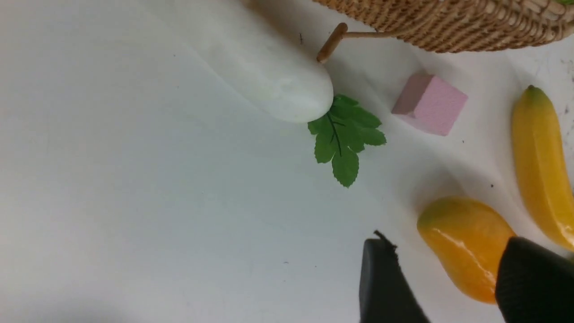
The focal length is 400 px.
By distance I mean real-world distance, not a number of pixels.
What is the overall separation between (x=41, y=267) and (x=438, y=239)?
297 millimetres

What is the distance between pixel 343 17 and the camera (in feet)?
1.034

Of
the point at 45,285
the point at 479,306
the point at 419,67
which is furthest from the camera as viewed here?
the point at 479,306

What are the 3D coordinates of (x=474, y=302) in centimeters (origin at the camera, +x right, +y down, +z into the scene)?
(17.9, 13.1, 39.2)

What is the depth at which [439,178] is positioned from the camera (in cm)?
36.0

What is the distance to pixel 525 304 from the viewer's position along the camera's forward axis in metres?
0.105

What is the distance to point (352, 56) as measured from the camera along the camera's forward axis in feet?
1.058

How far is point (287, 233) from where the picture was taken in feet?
1.091

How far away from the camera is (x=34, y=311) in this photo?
0.295 m

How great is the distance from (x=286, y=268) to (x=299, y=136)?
0.363 feet

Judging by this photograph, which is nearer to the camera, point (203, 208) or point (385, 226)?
point (203, 208)

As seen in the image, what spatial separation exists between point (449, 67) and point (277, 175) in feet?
0.566

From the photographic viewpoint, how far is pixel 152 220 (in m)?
0.305

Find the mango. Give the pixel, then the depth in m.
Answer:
(462, 242), 0.314 m

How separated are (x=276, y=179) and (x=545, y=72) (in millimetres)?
265

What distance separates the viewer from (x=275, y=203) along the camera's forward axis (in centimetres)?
32.6

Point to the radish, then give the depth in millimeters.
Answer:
[269, 76], 260 millimeters

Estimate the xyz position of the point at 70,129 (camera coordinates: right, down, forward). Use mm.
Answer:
(-151, -25, 282)

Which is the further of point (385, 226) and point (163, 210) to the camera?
point (385, 226)
